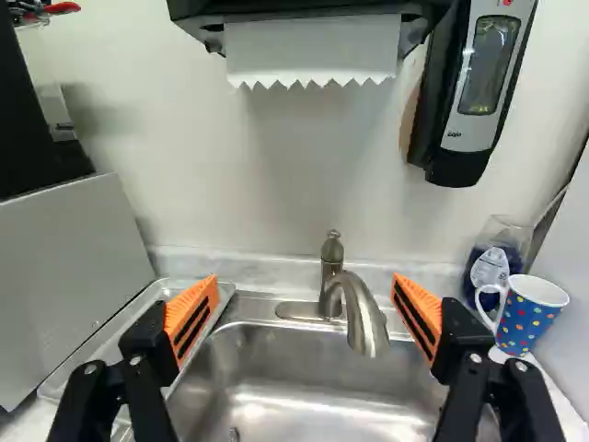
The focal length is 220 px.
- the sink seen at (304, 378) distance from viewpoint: 48.8 cm
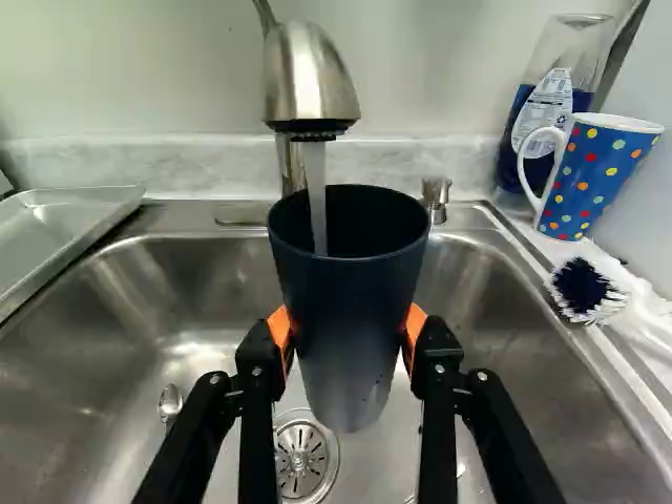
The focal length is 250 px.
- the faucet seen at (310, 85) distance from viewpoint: 11.3 cm
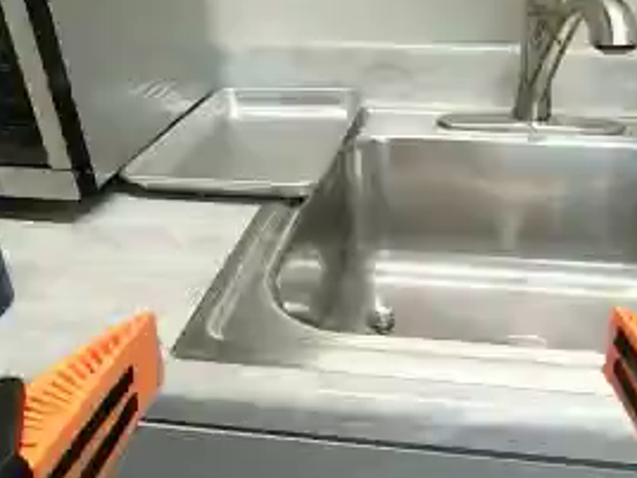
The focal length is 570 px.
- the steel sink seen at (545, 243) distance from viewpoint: 71.1 cm
